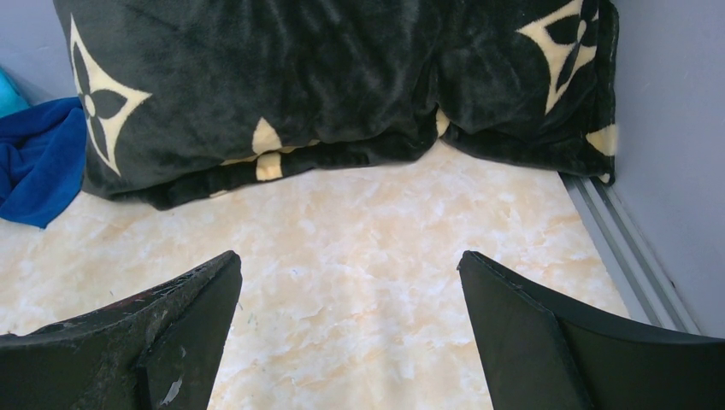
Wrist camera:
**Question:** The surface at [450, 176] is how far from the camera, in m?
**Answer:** It's roughly 0.440 m from the lens.

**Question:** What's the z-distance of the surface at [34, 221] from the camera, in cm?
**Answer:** Depth: 47.4 cm.

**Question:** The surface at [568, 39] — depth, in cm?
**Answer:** I'd estimate 37.1 cm.

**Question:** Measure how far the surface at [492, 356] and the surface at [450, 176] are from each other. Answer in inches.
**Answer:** 13.4 in

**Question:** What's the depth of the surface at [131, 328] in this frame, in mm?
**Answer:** About 77 mm.

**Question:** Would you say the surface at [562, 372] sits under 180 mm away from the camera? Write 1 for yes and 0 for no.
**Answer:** 1

